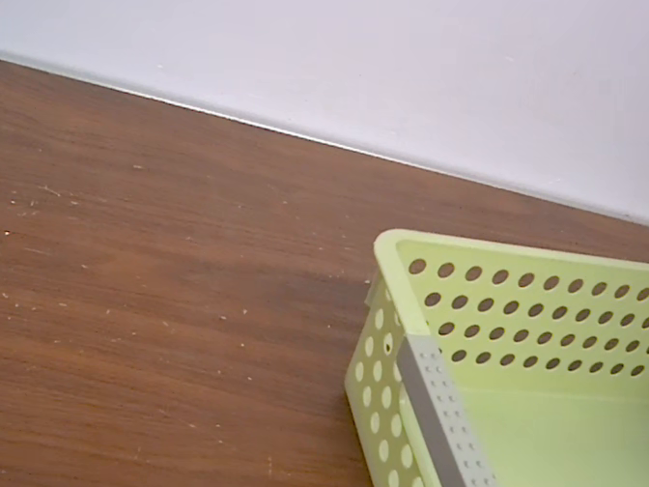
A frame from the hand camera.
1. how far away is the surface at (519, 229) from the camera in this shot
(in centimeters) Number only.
54.0
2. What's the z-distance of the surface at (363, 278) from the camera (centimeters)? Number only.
41.4
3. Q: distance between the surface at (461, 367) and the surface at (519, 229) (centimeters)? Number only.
21.6
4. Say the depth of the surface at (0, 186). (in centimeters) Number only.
37.8
